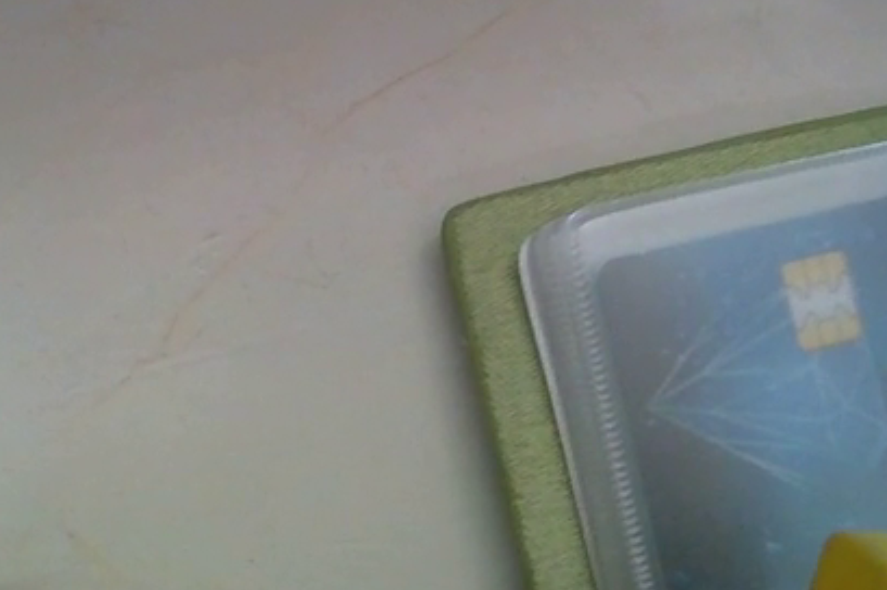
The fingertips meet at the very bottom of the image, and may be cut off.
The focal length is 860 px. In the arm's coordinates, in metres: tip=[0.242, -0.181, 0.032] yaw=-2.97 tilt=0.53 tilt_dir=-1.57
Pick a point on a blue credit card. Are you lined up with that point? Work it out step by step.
Blue credit card: at (840, 367)
Spot straight below the gripper: (369, 541)
Gap right in the image ≈ 0.057 m
Gap up in the image ≈ 0.022 m
Image right, in the arm's axes = (cos(yaw), sin(yaw)) = (cos(-2.97), sin(-2.97)) = (-0.985, -0.171)
Image up, in the arm's axes = (-sin(yaw), cos(yaw)) = (0.171, -0.985)
Move = gap right × image right + gap up × image up = 0.057 × (-0.985, -0.171) + 0.022 × (0.171, -0.985) = (-0.052, -0.031) m
Target = tip + move = (0.242, -0.181) + (-0.052, -0.031) = (0.190, -0.212) m
Distance to move = √((-0.052)² + (-0.031)²) = 0.061 m
Lined up (within 0.02 m)? 0.061 ≥ 0.02, so no
